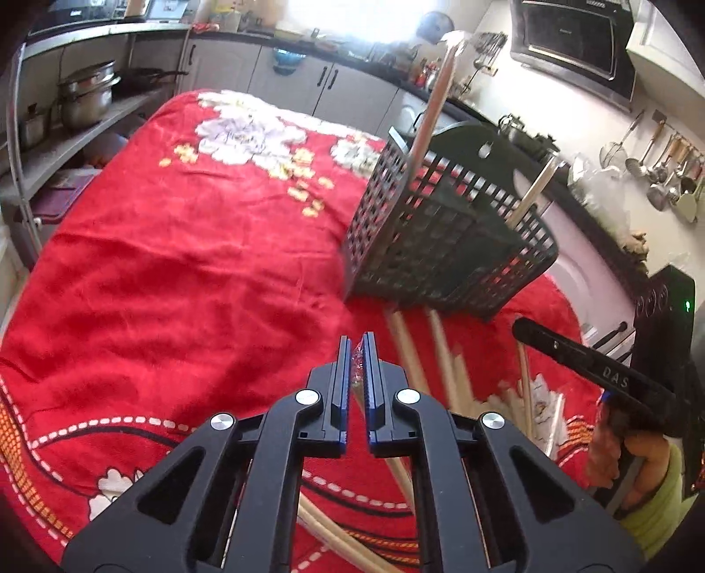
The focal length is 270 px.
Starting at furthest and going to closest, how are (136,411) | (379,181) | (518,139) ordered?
(518,139) → (379,181) → (136,411)

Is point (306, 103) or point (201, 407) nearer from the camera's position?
point (201, 407)

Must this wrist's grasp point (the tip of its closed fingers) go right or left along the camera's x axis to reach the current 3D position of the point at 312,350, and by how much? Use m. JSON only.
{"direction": "left", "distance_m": 0.025}

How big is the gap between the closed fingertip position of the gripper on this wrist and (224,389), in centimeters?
7.6

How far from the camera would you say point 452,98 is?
3.199ft

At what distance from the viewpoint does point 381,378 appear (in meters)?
0.089

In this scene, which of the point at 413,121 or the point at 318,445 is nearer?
the point at 318,445

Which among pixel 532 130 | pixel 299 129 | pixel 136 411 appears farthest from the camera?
pixel 532 130

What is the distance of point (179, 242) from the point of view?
0.176 metres

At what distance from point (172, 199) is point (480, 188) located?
290mm

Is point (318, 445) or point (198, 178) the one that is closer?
point (318, 445)

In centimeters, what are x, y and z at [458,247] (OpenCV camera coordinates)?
(7.9, -2.5, 18.9)

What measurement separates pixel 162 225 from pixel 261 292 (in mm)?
106

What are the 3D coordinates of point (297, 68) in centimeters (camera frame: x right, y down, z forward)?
(-29.2, -113.0, 110.2)

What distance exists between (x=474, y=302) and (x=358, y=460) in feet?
0.606

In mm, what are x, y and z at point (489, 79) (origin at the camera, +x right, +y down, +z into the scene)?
(935, -1368, 1286)

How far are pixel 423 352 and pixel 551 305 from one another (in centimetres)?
29.4

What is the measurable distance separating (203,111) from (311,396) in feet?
1.460

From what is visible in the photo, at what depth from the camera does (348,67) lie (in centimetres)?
115.2

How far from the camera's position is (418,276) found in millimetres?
215

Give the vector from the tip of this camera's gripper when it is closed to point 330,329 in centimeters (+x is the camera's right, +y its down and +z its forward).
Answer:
(-1.5, -0.1, 5.6)

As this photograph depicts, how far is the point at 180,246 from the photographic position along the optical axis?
173 mm

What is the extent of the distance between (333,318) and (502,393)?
17.3 centimetres

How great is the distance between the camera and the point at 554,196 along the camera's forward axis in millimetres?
526

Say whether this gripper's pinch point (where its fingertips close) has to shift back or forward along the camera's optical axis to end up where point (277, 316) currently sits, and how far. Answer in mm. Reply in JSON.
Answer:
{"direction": "forward", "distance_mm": 45}

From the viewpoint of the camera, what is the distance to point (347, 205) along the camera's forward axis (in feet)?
0.984

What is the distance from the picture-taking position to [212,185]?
237 mm
